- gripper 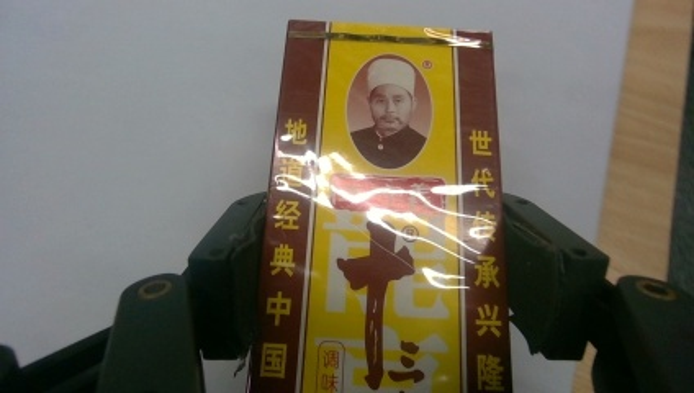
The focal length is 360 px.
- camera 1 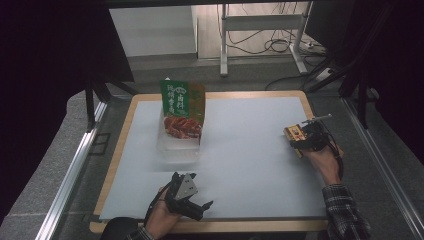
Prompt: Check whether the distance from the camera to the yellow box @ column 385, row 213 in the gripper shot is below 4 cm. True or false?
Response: false

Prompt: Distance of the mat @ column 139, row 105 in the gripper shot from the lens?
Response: around 16.0 cm

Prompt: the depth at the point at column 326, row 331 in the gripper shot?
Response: around 8.0 cm

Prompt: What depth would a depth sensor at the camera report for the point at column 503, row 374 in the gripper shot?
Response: around 7.8 cm

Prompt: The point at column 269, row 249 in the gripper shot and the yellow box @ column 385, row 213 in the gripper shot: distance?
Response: around 2.9 cm

